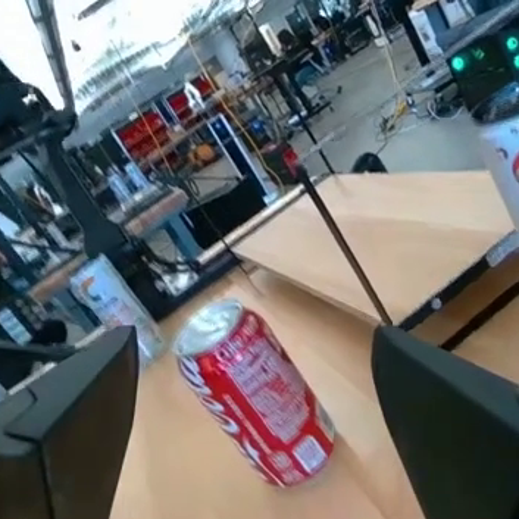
- What is the maximum extent of the red cola can?
- 13cm
- Exceeds 12cm in width: the red cola can? Reply YES or NO.
- NO
- Can you tell how far the red cola can is from the camera?
- 29cm
